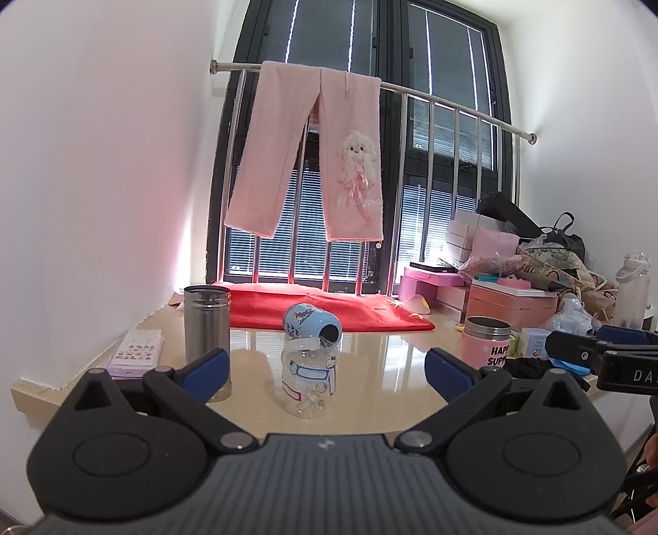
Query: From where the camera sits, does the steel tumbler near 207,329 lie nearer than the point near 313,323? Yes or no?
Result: yes
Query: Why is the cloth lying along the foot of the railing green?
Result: The cloth at the foot of the railing is actually red, not green.
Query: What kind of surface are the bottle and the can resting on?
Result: A glossy beige window ledge
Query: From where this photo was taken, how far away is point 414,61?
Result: Somewhere near 118.8cm.
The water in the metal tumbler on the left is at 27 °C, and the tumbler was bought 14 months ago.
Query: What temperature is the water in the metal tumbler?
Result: The water in the metal tumbler is at 27 °C.
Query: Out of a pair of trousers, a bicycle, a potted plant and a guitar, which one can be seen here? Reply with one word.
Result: Trousers
